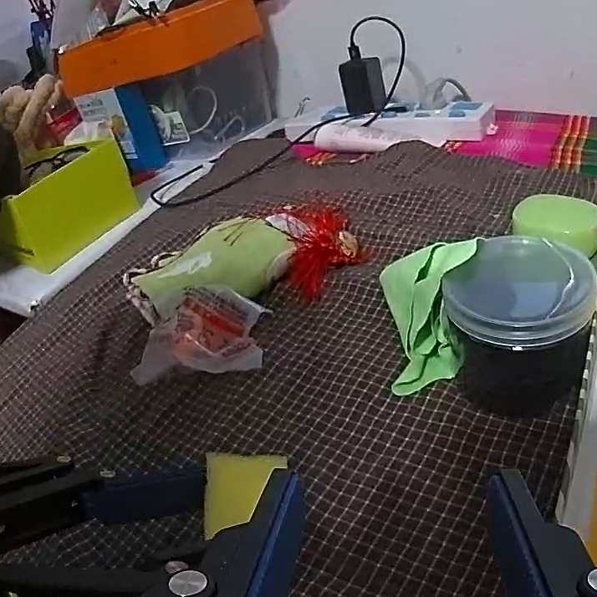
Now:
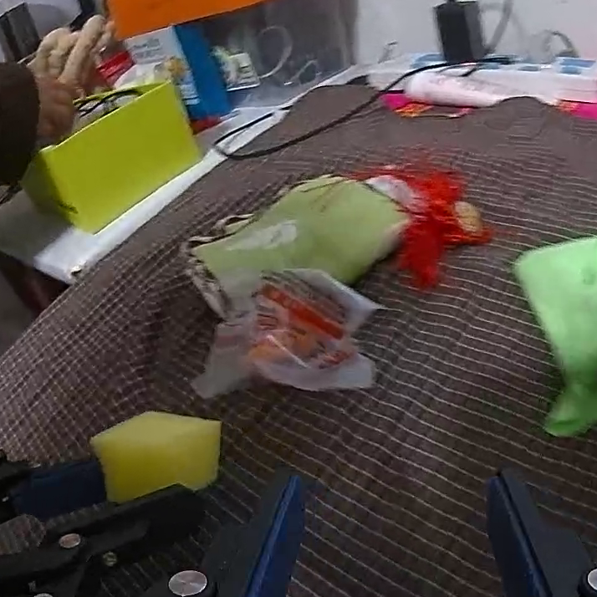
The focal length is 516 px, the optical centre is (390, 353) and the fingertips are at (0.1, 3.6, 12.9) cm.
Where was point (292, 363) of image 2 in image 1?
[203, 354]
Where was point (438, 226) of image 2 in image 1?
[323, 251]
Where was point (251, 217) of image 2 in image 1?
[178, 253]
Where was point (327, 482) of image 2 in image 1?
[231, 440]
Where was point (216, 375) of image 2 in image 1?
[148, 367]
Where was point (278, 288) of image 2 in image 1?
[194, 300]
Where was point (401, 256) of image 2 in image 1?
[293, 276]
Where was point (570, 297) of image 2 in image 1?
[409, 291]
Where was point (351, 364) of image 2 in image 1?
[247, 353]
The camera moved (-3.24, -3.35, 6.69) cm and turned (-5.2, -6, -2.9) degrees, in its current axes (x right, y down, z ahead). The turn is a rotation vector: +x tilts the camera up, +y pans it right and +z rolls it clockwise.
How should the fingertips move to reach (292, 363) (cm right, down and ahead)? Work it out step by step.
Same point in image 1: (203, 354)
Lens distortion: small
With the camera's turn undone = (203, 354) rotated by (5.2, 6, 2.9) degrees = (263, 300)
Shift in y = 300 - 363 = -63 px
Pixels from centre = 300 - 353 = -53 px
Depth = (focal length * move down - pixels from centre * move ahead) / shift = (516 * (-3.35) - (-53) * 6.69) / (-63) = (-1728.6 - (-354.57)) / (-63) = -1374.03 / (-63) = 21.8 cm
Right of the camera = (x - centre x) * depth / focal length = (292 - 390) * 21.8 / 516 = -4.1 cm
Down from the camera = (y - centre y) * depth / focal length = (363 - 353) * 21.8 / 516 = 0.4 cm
From the fingertips = (right, down, depth) - fingertips = (-4.1, 0.4, 21.8) - (0.1, 3.6, 12.9) = (-4.2, -3.2, 8.9) cm
Is that point where the fingertips would close? no
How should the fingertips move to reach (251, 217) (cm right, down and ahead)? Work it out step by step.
Same point in image 1: (178, 253)
Lens distortion: too large to triangulate
Depth: about 33.6 cm
Right of the camera: about -9.5 cm
Down from the camera: about -9.3 cm
From the fingertips = (right, down, depth) - fingertips = (-9.5, -9.3, 33.6) - (0.1, 3.6, 12.9) = (-9.6, -12.9, 20.7) cm
Is that point where the fingertips would close? no
